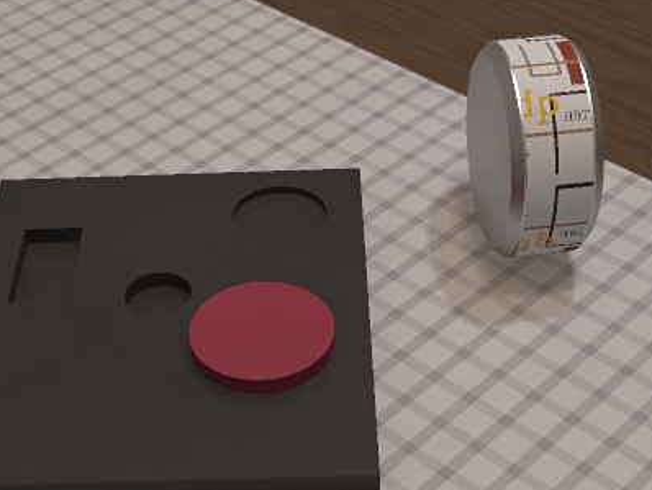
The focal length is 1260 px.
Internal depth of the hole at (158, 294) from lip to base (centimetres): 0.7 cm
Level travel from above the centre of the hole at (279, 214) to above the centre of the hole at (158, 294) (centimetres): 6.9 cm
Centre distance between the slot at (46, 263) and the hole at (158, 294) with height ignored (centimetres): 5.2 cm
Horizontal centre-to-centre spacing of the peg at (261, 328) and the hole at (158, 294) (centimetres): 5.2 cm
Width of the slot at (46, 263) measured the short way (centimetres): 2.5 cm
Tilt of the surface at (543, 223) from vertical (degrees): 8°
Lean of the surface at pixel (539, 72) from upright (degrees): 75°
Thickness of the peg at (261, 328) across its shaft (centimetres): 5.5 cm
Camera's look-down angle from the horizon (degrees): 39°
